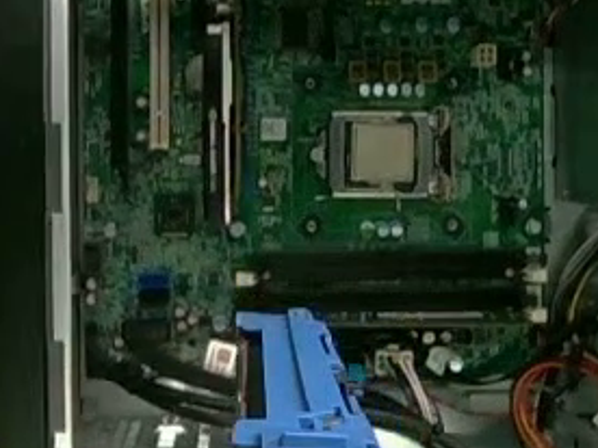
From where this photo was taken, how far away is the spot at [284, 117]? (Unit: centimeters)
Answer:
44.8 cm.
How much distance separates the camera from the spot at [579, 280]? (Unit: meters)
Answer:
0.458 m.
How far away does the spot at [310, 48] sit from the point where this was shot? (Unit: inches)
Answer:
17.6 in.
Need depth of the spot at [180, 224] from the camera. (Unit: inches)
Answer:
17.5 in.
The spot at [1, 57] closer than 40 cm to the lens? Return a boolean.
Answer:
True
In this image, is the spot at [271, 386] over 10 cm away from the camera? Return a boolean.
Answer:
True
